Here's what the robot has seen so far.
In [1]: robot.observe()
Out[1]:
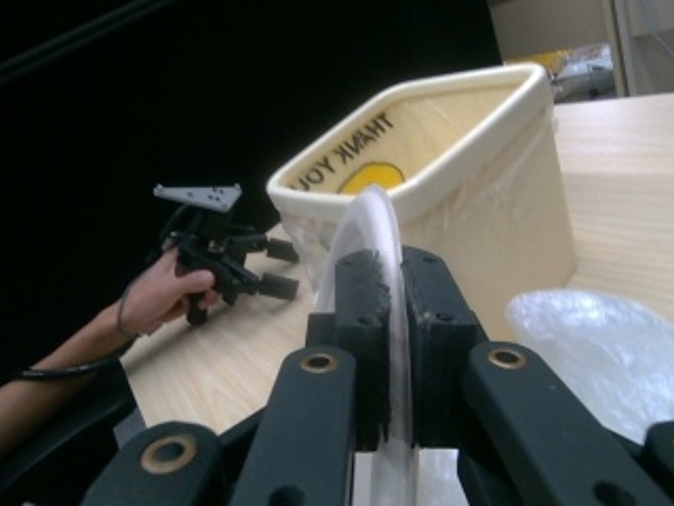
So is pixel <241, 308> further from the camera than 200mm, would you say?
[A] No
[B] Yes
[B]
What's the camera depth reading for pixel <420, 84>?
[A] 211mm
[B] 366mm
[B]
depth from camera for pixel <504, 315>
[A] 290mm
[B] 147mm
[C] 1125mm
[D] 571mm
[A]
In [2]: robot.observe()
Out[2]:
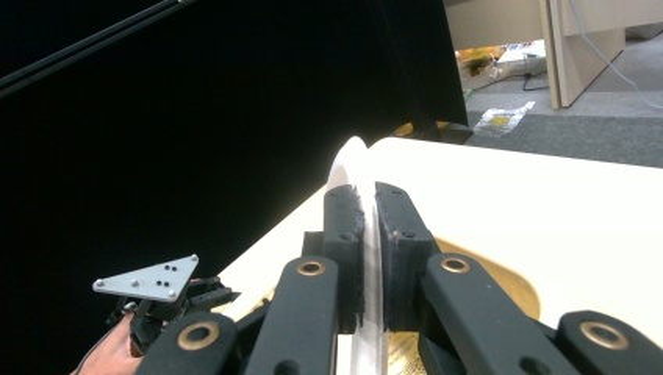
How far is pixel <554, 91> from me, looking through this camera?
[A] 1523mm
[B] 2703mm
[A]
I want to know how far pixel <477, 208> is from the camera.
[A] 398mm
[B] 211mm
[A]
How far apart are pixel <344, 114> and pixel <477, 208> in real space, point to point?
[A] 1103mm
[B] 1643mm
[A]
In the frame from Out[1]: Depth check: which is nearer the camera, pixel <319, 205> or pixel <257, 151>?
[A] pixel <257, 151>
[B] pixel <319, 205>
[B]
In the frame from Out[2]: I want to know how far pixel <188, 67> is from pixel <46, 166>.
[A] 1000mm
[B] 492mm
[B]
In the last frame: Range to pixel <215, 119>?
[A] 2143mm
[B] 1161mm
[B]
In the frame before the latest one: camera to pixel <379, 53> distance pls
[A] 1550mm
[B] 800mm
[A]
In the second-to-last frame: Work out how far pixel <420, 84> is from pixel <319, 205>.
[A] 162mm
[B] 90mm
[A]
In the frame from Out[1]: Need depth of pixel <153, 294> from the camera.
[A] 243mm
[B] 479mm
[B]
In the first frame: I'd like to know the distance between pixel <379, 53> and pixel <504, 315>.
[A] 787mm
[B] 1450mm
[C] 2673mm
[B]
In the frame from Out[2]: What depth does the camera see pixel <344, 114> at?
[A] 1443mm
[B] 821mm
[A]
